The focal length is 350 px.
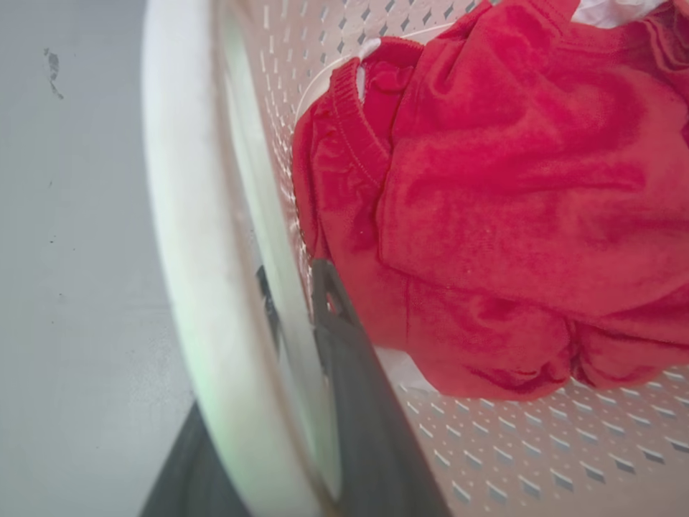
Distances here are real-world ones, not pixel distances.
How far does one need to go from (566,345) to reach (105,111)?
0.395m

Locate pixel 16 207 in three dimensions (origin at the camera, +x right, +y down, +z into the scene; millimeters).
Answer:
(-307, -48, 292)

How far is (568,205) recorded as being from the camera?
20.7 centimetres

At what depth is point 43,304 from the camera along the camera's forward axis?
11.43 inches

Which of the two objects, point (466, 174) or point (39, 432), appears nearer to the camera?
point (466, 174)

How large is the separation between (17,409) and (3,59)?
333 mm

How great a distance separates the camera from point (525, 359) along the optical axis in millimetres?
211

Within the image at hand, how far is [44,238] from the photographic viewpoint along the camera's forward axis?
0.294 m

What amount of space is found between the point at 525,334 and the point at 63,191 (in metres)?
0.383

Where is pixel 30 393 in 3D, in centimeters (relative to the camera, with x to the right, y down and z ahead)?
(-29.6, 12.8, 29.9)

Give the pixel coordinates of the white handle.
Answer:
(186,251)

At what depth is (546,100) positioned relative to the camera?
0.199 meters

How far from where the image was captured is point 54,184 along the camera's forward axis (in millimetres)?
294

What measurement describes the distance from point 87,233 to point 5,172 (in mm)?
123

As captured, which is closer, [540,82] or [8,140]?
[540,82]

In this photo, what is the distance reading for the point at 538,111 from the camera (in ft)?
0.651

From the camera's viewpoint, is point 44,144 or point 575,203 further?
point 44,144

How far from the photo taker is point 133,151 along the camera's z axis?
286 millimetres
